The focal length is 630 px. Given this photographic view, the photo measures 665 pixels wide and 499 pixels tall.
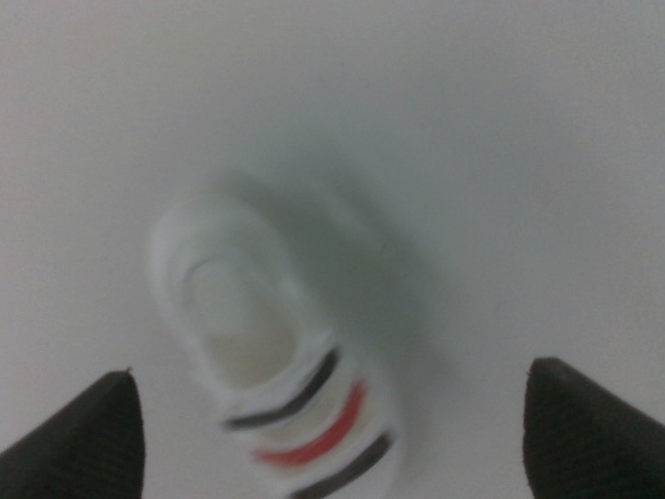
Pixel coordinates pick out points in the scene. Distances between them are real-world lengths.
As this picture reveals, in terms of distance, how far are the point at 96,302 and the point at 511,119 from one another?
16.6 cm

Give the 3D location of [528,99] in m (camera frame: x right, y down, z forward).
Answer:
(0.073, -0.056, 0.237)

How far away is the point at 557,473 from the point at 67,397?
0.179 m

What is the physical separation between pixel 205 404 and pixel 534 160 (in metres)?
0.154

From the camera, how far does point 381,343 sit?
0.239 m

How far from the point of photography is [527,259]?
0.244 metres

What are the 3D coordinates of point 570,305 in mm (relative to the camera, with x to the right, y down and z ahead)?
(94, 22, 250)

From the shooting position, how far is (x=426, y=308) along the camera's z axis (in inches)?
9.43

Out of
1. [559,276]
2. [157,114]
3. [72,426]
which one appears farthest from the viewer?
[559,276]

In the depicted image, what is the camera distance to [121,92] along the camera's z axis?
213 millimetres

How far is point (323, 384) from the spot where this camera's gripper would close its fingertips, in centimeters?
10.4

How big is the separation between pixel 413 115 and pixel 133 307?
12.3 centimetres

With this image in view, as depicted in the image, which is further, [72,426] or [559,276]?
[559,276]

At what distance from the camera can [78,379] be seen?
22.4cm

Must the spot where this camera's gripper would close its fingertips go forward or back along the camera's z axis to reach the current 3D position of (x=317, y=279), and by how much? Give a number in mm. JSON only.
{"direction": "forward", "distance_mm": 113}

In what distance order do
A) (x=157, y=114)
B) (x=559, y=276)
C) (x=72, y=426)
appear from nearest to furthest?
(x=72, y=426) → (x=157, y=114) → (x=559, y=276)

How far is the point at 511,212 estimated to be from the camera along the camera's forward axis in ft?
0.790

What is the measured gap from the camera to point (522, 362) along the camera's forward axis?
0.250m

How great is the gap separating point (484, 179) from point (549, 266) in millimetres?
44

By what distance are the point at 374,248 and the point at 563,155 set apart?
81mm

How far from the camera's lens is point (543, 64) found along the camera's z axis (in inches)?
9.28

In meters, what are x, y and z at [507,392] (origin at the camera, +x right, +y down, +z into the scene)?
(0.070, 0.057, 0.251)

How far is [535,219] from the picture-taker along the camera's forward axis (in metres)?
0.243

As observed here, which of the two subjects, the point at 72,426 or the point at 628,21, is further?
the point at 628,21

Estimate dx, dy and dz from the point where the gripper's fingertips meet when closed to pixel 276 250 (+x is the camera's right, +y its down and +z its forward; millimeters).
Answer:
(-22, -29, 107)

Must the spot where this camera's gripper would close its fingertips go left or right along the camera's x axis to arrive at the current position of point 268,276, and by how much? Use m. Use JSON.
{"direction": "left", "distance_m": 0.025}

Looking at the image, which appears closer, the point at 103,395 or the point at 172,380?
the point at 103,395
